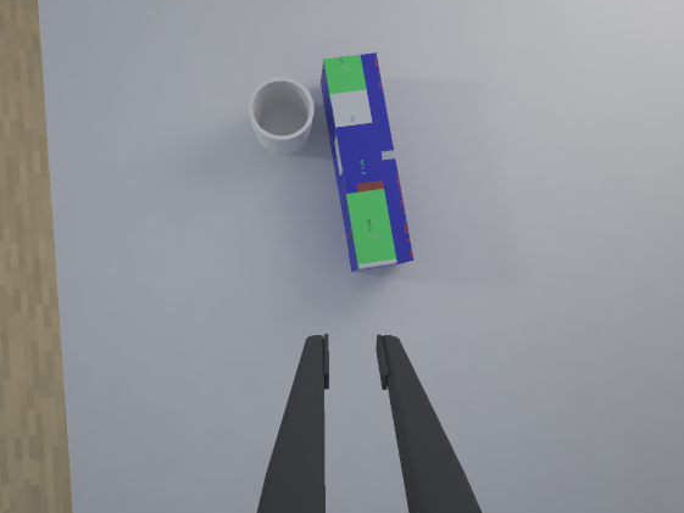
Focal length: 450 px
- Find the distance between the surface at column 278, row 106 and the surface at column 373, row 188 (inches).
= 5.8
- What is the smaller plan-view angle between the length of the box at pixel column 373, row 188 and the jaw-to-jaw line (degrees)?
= 81
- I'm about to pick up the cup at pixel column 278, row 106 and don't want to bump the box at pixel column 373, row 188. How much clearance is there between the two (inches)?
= 0.7
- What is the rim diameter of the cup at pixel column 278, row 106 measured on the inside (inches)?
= 2.2
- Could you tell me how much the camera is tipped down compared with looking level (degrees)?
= 82
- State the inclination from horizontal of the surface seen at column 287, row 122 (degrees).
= 0
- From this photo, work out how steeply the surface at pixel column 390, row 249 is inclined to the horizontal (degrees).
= 0
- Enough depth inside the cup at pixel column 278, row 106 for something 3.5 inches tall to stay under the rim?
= Nope.
